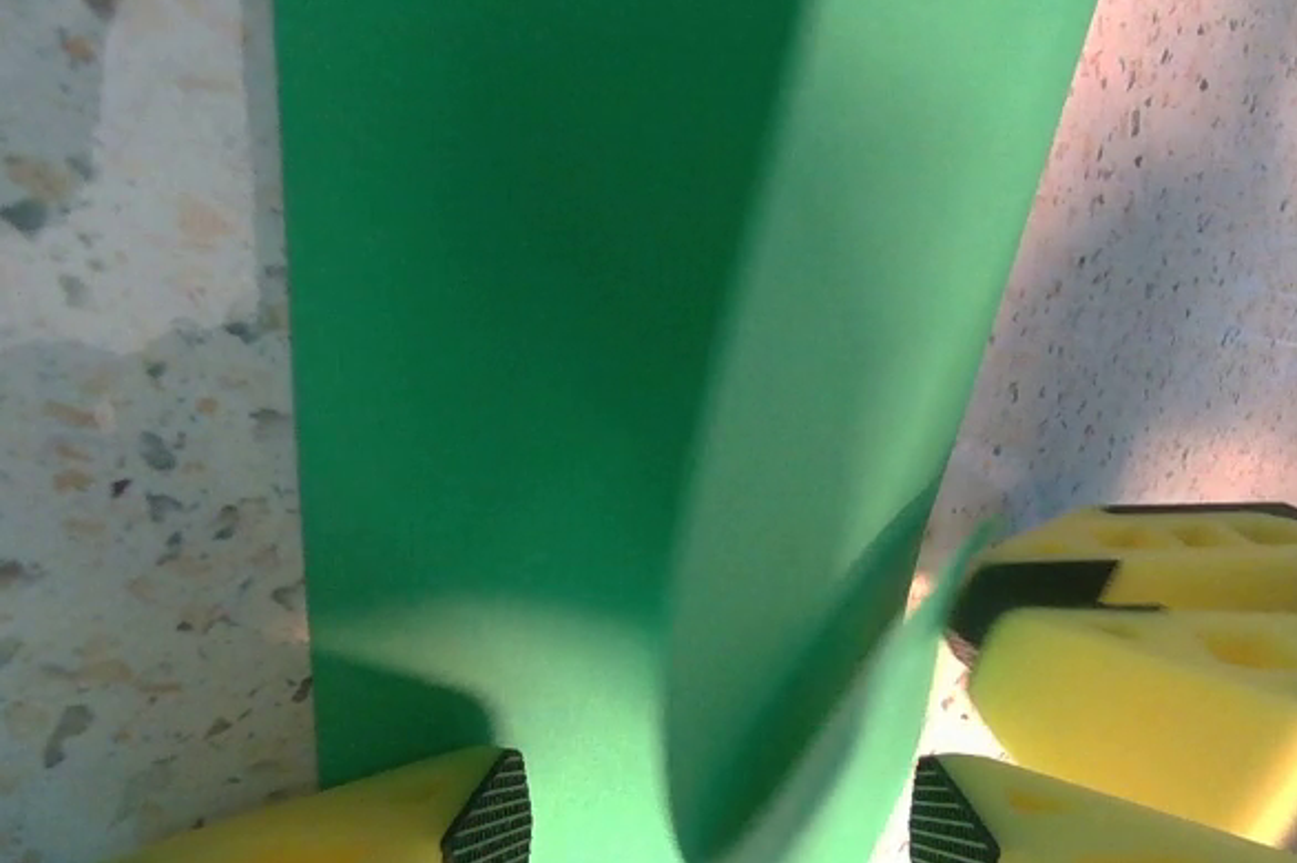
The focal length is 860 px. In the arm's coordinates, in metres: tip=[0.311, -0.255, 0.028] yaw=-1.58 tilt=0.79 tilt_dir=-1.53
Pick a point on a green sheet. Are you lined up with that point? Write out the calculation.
Green sheet: pixel (656, 224)
Where the gripper would land if lowered straight down: (617, 715)
Error right in the picture: about 0.007 m
Error up in the picture: about 0.057 m
Picture right, in the arm's axes = (cos(yaw), sin(yaw)) = (cos(-1.58), sin(-1.58)) = (-0.009, -1.000)
Picture up, in the arm's axes = (-sin(yaw), cos(yaw)) = (1.000, -0.009)
Move = error right * picture right + error up * picture up = 0.007 * (-0.009, -1.000) + 0.057 * (1.000, -0.009) = (0.057, -0.008) m
New position = tip + move = (0.311, -0.255) + (0.057, -0.008) = (0.368, -0.263) m
Length of the move = sqrt(0.057^2 + (-0.008)^2) = 0.058 m
Lined up (within 0.02 m)? 0.058 >= 0.02, so no
